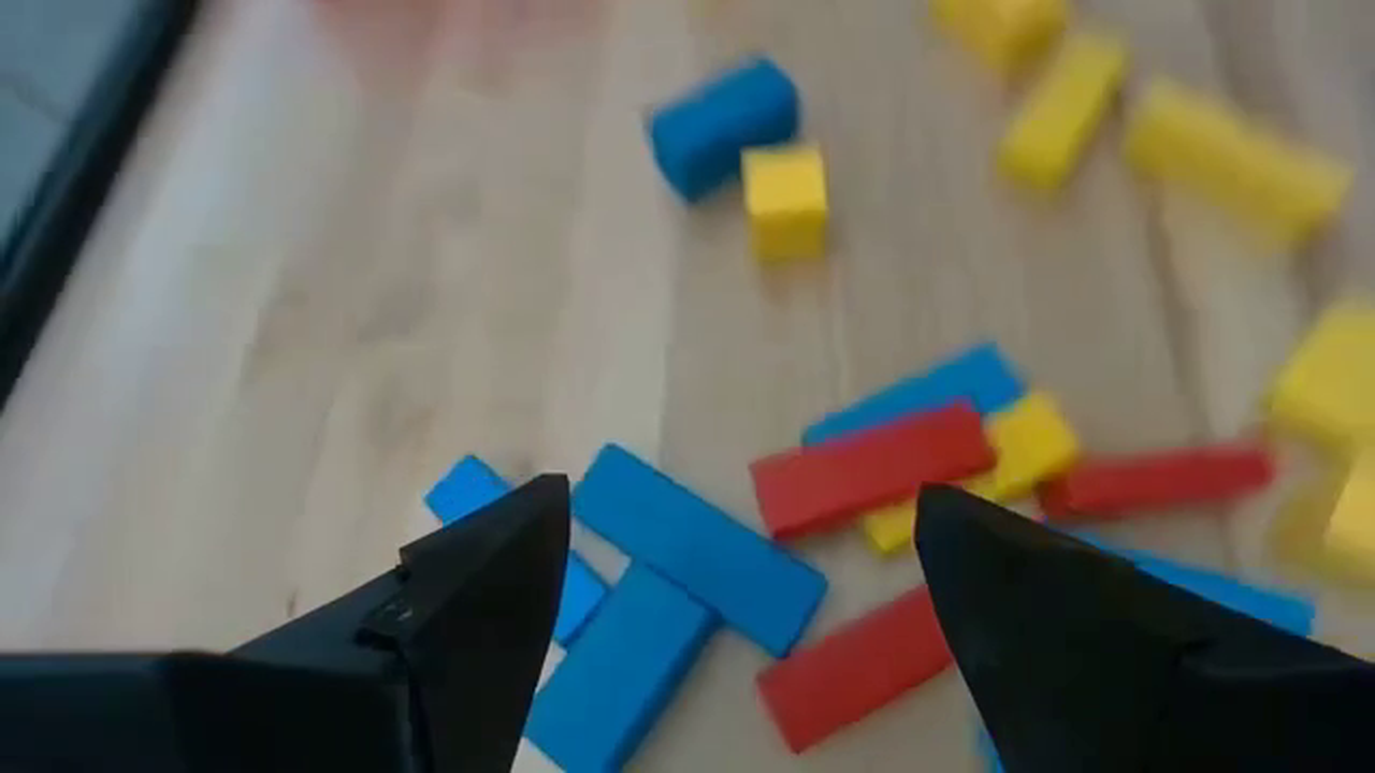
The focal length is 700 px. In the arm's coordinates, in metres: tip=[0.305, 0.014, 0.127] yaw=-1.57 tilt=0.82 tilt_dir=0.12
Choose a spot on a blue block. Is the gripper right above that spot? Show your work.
Blue block: pixel (742, 576)
Going straight down, the gripper lands at: (776, 627)
Offset right in the picture ≈ -0.010 m
Offset up in the picture ≈ 0.016 m
Picture right, in the arm's axes = (cos(yaw), sin(yaw)) = (cos(-1.57), sin(-1.57)) = (0.001, -1.000)
Picture up, in the arm's axes = (-sin(yaw), cos(yaw)) = (1.000, 0.001)
Move = offset right × picture right + offset up × picture up = -0.010 × (0.001, -1.000) + 0.016 × (1.000, 0.001) = (0.016, 0.010) m
Goal = tip + move = (0.305, 0.014) + (0.016, 0.010) = (0.321, 0.024) m
Distance to move = √(0.016² + 0.010²) = 0.019 m
Lined up (within 0.02 m)? 0.019 < 0.02, so yes
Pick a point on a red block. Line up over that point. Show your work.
Red block: pixel (828, 686)
Going straight down, the gripper lands at: (776, 627)
Offset right in the picture ≈ 0.015 m
Offset up in the picture ≈ -0.017 m
Picture right, in the arm's axes = (cos(yaw), sin(yaw)) = (cos(-1.57), sin(-1.57)) = (0.001, -1.000)
Picture up, in the arm's axes = (-sin(yaw), cos(yaw)) = (1.000, 0.001)
Move = offset right × picture right + offset up × picture up = 0.015 × (0.001, -1.000) + (-0.017) × (1.000, 0.001) = (-0.017, -0.015) m
Goal = tip + move = (0.305, 0.014) + (-0.017, -0.015) = (0.288, -0.001) m
Distance to move = √((-0.017)² + (-0.015)²) = 0.023 m
Lined up to begin with (within 0.02 m)? 0.023 ≥ 0.02, so no
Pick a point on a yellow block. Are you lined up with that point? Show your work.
Yellow block: pixel (1058, 121)
Going straight down, the gripper lands at: (776, 627)
Offset right in the picture ≈ 0.126 m
Offset up in the picture ≈ 0.195 m
Picture right, in the arm's axes = (cos(yaw), sin(yaw)) = (cos(-1.57), sin(-1.57)) = (0.001, -1.000)
Picture up, in the arm's axes = (-sin(yaw), cos(yaw)) = (1.000, 0.001)
Move = offset right × picture right + offset up × picture up = 0.126 × (0.001, -1.000) + 0.195 × (1.000, 0.001) = (0.195, -0.126) m
Goal = tip + move = (0.305, 0.014) + (0.195, -0.126) = (0.500, -0.112) m
Distance to move = √(0.195² + (-0.126)²) = 0.232 m
Lined up (within 0.02 m)? 0.232 ≥ 0.02, so no
